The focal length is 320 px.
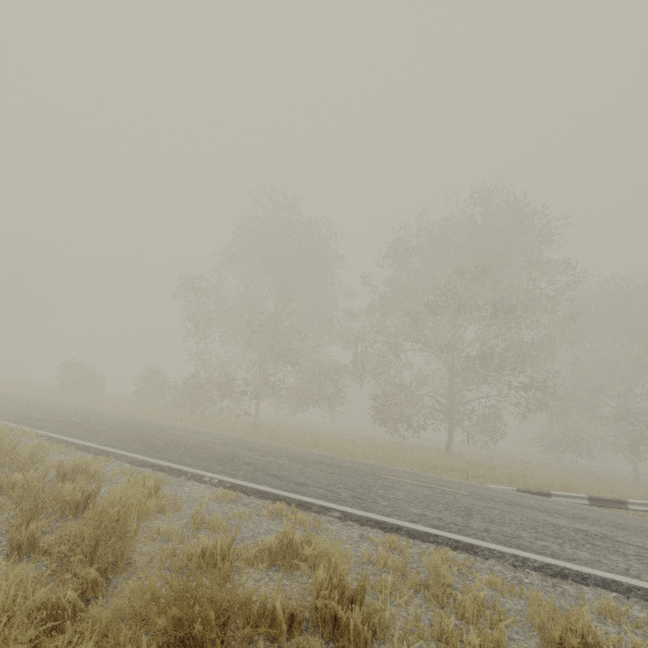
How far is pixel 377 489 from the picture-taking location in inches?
278

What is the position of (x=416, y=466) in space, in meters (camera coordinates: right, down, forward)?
(4.07, 6.26, 14.25)

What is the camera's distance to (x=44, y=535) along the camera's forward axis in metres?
3.42

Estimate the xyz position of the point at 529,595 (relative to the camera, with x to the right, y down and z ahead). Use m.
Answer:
(2.28, 3.02, 3.60)

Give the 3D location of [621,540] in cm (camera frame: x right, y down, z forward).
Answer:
(540, 393, 589)

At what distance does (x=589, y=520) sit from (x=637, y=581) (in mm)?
3430

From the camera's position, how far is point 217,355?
27.0m

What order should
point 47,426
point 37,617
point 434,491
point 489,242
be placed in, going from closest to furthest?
point 37,617 < point 434,491 < point 47,426 < point 489,242

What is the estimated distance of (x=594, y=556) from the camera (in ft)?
16.1

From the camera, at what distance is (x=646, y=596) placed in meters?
4.02

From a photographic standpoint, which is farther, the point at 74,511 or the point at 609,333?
the point at 609,333

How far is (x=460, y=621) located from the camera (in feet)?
9.86

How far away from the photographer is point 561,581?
13.7 ft

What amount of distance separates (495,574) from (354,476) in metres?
4.25

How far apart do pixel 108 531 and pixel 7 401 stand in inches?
566

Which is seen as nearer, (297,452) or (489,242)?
(297,452)

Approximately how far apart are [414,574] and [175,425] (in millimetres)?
12979

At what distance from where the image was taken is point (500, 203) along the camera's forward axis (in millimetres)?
20641

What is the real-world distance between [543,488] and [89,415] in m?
18.0

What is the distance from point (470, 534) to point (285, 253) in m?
21.5

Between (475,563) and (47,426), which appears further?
(47,426)

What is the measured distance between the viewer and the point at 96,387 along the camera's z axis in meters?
25.9

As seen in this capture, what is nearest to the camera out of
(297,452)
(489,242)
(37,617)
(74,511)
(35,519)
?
(37,617)
